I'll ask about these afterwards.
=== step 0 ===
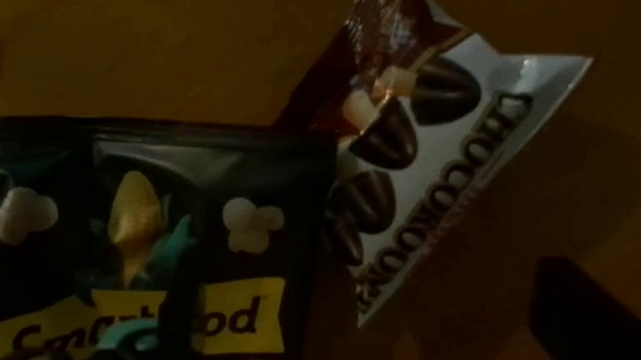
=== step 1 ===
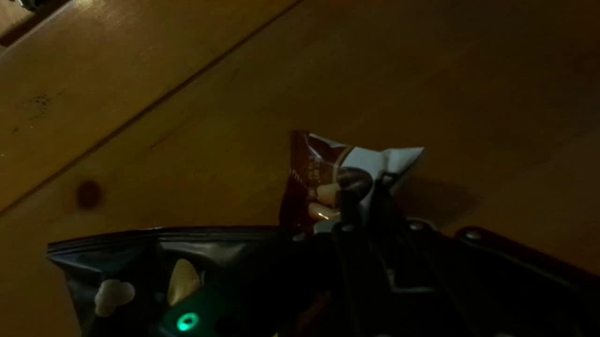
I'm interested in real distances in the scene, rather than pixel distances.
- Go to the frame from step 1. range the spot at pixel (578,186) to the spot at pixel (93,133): 11.4 inches
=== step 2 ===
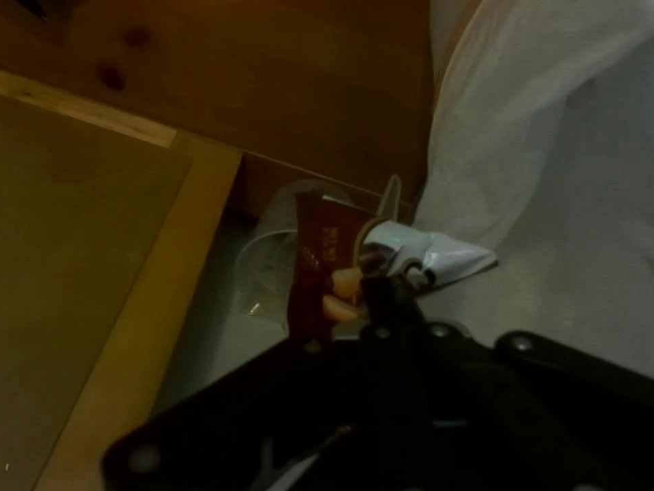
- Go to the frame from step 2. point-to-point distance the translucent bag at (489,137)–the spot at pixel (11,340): 12.4 inches
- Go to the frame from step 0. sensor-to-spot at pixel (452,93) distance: 7.0 inches
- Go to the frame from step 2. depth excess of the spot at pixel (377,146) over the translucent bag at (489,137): 14.0 inches
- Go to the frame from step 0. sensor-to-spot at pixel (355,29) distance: 8.1 inches
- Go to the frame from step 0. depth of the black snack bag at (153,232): 7.3 inches
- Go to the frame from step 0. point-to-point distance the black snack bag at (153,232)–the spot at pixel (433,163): 3.4 inches
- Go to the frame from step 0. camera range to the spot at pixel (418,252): 7.4 inches
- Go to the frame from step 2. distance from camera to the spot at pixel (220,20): 18.1 inches
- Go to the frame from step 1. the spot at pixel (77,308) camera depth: 6.8 inches
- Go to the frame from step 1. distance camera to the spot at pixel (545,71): 7.7 inches
